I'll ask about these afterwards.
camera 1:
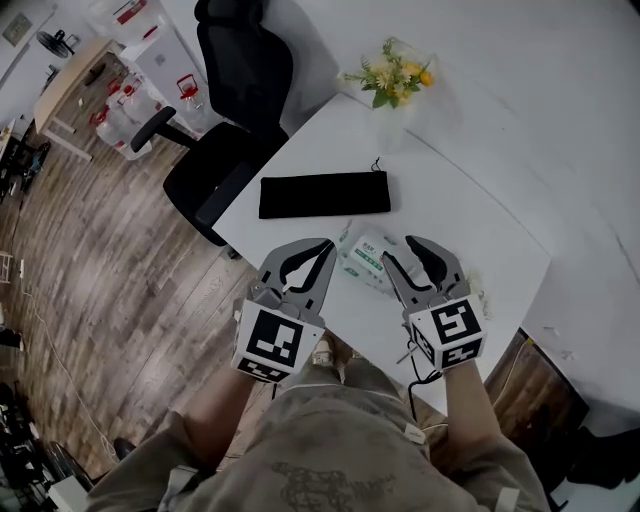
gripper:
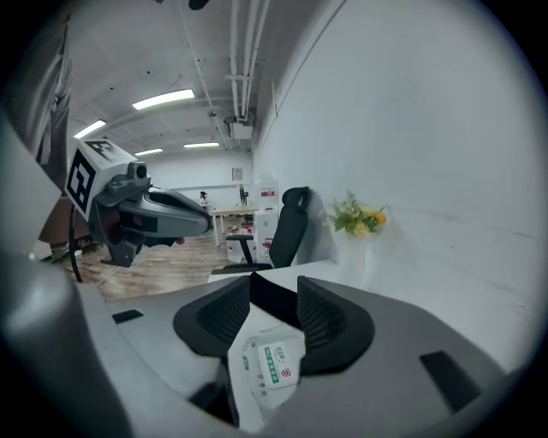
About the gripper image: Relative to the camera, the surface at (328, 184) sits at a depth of 0.639 meters.
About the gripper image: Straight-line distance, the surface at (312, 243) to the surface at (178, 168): 6.053 meters.
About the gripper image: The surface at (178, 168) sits 4.499 meters from the camera.
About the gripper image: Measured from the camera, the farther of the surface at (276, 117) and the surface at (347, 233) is the surface at (276, 117).
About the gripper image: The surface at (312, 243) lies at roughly 0.857 meters from the camera.
